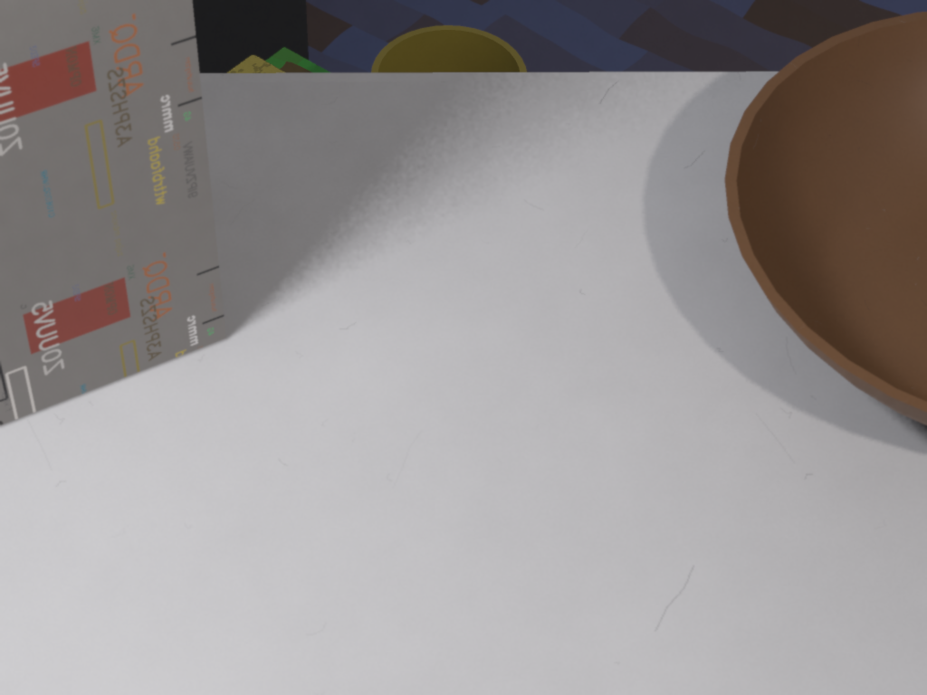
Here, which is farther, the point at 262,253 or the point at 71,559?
the point at 262,253

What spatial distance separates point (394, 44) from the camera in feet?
2.919

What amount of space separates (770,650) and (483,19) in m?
1.889

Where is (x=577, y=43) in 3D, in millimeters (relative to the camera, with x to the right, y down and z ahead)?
(126, -338, 2273)

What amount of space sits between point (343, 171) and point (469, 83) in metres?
0.051

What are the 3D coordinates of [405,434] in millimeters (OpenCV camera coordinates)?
(-14, 21, 502)

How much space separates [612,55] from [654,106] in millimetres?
1699

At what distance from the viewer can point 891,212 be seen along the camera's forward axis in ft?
1.810

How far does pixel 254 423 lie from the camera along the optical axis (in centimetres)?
50.4

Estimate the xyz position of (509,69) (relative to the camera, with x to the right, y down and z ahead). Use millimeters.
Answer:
(20, -122, 892)

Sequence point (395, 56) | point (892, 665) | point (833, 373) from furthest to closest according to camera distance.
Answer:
point (395, 56) > point (833, 373) > point (892, 665)

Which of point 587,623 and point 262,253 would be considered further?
point 262,253

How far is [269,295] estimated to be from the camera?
0.532 metres

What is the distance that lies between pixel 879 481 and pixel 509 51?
1.420ft

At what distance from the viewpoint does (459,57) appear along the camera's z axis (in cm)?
90.7

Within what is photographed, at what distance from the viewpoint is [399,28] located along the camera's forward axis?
7.497ft

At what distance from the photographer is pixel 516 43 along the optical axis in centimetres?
227.1

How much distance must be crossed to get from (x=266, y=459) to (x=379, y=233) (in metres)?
0.082

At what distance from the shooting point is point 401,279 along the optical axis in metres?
0.537

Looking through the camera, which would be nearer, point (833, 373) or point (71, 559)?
point (71, 559)

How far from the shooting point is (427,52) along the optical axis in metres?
0.903

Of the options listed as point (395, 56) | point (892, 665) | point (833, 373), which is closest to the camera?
point (892, 665)
